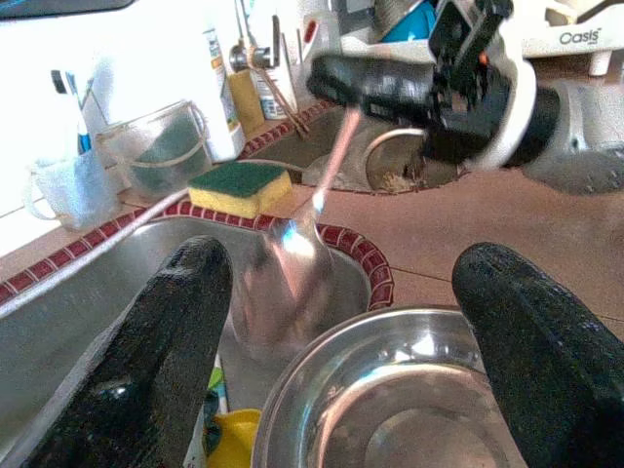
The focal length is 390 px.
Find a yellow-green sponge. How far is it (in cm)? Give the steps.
Location: (240, 188)
Edges: (191, 181), (285, 195)
Apparent size = √((285 − 191)² + (195 − 181)²) = 95 px
Physical size ≈ 10.5 cm
Depth = focal length × physical size ÷ apparent size = 390 × 10.5 ÷ 95 = 43.1 cm
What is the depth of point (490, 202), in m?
0.343
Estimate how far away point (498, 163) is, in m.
0.233
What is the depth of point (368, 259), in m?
0.313
